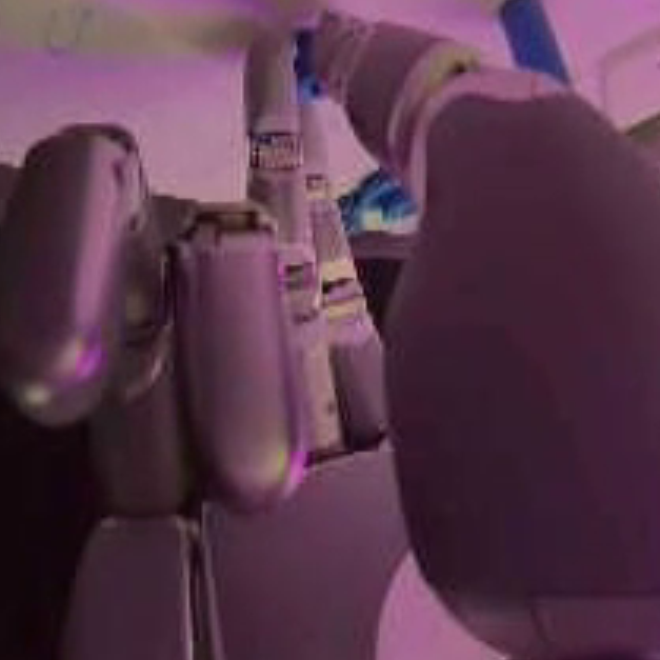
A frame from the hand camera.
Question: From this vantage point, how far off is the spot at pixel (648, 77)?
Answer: 19 centimeters

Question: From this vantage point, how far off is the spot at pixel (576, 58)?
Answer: 16 centimeters

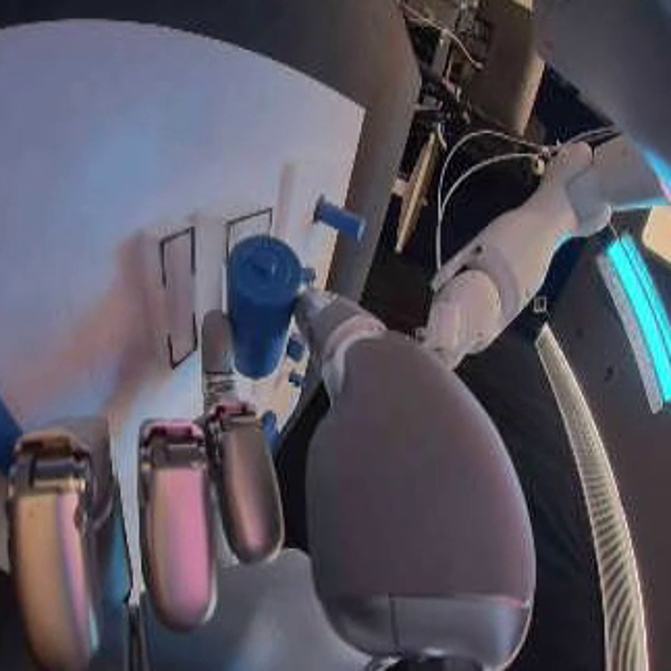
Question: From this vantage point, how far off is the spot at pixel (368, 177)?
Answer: 40 centimeters

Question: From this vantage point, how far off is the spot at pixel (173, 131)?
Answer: 9 centimeters

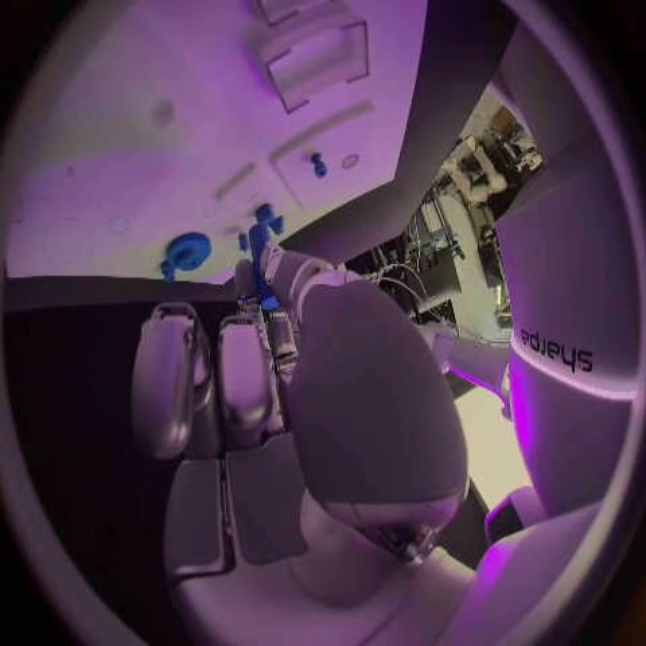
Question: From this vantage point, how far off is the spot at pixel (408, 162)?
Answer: 23 centimeters

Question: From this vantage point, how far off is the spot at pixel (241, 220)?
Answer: 21 centimeters

